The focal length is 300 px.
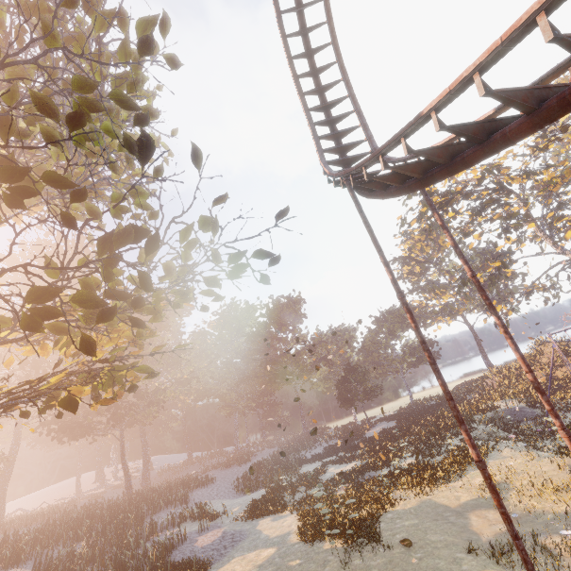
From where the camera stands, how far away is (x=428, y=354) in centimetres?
726

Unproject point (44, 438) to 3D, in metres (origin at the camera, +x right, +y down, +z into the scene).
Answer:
(-44.61, 28.34, 56.88)

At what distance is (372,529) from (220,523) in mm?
14175

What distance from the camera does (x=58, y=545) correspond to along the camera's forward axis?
24.9 metres

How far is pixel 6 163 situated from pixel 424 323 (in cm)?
6008

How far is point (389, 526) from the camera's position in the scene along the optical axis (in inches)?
539

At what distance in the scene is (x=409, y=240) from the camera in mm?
60955

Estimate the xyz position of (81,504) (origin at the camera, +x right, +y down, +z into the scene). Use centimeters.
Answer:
(-3283, 3528, 4947)

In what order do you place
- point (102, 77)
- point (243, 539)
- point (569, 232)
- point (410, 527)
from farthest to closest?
point (569, 232) → point (243, 539) → point (410, 527) → point (102, 77)

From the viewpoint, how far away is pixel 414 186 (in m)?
7.70

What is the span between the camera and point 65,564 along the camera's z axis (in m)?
20.1

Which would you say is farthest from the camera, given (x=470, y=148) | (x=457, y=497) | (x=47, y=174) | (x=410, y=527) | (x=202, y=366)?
(x=202, y=366)

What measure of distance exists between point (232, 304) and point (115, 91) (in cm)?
7552

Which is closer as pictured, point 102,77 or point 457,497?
point 102,77

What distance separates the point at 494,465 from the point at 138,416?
52.4 meters

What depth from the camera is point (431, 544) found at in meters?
11.6

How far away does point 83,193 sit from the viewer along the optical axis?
4128mm

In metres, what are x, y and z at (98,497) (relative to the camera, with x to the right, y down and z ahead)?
(-30.86, 35.09, 50.70)

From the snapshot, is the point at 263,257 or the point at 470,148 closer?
the point at 470,148

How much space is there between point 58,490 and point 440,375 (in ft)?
341

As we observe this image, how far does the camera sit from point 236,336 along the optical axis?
80125mm

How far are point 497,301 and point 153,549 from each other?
63.8 metres

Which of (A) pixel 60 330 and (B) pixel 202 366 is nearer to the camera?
(A) pixel 60 330
